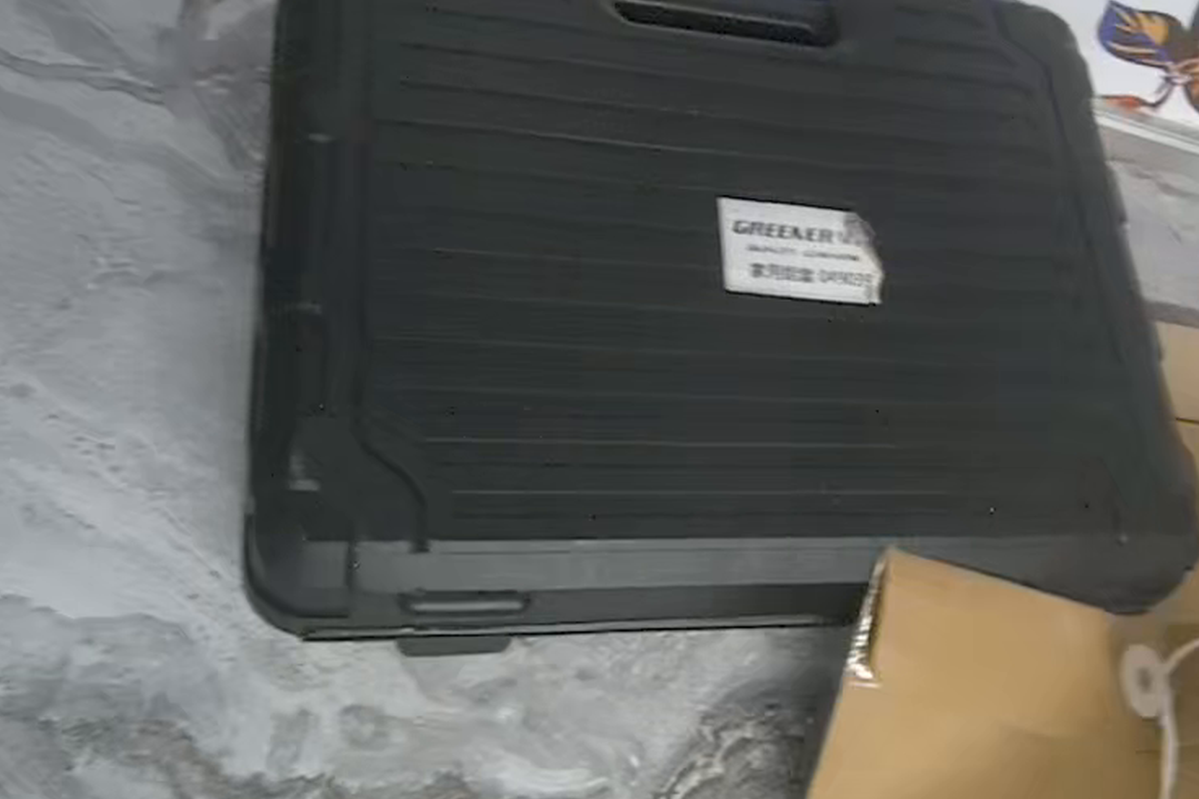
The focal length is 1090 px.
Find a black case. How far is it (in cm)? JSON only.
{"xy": [560, 436], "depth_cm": 37.1}
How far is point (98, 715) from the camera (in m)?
0.371
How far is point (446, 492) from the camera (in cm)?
35.3
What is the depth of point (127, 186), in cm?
44.8
